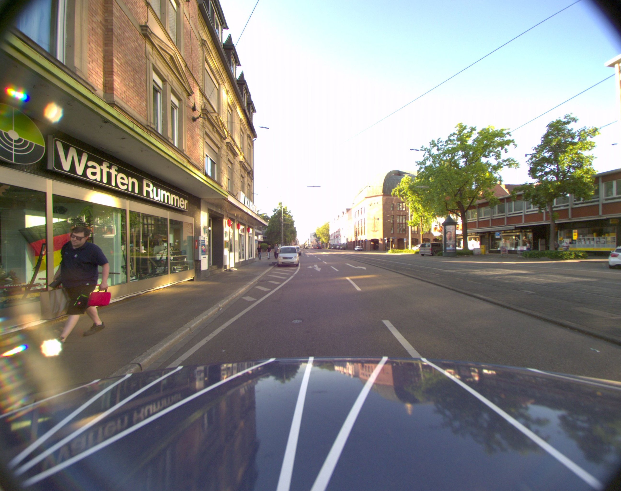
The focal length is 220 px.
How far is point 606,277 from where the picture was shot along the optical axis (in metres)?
10.4

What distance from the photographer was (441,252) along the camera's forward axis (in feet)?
98.4

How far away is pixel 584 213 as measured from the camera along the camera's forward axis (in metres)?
21.9

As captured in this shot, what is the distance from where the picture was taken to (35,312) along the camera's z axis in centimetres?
317

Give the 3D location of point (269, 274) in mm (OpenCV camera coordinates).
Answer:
(-2562, 1612, 13099)

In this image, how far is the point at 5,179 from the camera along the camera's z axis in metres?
3.41

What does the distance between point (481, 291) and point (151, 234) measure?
499 inches

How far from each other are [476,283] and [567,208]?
26.4 metres

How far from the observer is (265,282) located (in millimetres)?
10514

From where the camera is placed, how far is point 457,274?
11050 millimetres

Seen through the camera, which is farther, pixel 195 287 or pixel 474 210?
pixel 474 210

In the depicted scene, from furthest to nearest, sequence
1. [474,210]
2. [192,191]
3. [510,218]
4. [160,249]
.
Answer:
[474,210] → [510,218] → [192,191] → [160,249]

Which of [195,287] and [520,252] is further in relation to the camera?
[520,252]

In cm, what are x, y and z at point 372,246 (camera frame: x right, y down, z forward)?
(1977, -34, 7101)

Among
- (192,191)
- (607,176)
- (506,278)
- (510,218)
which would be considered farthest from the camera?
(510,218)

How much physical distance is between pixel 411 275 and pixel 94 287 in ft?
36.5

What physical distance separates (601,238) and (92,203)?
3862 centimetres

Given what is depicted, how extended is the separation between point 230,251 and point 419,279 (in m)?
11.5

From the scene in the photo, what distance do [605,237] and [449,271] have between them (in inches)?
945

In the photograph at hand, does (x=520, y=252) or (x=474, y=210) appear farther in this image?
(x=474, y=210)

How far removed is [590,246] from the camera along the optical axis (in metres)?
23.0

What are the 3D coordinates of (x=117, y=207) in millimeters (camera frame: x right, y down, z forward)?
(-4828, -992, 5432)

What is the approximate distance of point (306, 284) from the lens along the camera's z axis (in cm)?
942
